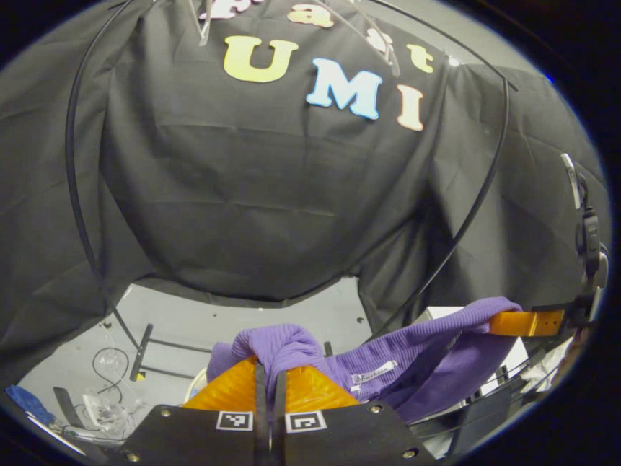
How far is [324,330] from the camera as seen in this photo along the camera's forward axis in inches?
47.00

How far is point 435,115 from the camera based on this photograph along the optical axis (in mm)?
965

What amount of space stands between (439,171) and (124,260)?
1.74 m

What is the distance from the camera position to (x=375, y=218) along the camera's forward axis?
122.5 centimetres

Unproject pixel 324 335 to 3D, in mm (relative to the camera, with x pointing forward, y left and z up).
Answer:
(1158, -104, -638)

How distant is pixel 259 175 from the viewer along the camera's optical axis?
3.043ft

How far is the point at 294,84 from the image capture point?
2.566ft

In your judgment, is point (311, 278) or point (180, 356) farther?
point (311, 278)

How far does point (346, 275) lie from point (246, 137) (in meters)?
1.13

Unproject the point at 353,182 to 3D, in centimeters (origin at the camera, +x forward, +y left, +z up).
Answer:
(104.8, -21.0, 26.8)

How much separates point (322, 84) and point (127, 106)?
858 millimetres

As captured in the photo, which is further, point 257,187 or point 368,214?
point 368,214

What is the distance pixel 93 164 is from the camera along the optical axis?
594 mm

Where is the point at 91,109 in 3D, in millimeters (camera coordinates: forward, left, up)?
(467, 838, 606)

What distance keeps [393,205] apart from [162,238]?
4.041 feet

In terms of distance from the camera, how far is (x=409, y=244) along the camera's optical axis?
1276 mm

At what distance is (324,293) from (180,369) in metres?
0.99

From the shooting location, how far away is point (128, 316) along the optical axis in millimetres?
905

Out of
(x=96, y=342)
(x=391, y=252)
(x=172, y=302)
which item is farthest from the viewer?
(x=391, y=252)

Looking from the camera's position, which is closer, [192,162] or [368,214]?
[192,162]

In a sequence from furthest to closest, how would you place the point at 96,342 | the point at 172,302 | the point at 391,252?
the point at 391,252 → the point at 172,302 → the point at 96,342

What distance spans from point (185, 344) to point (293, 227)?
0.87 m

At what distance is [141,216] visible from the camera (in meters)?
0.89
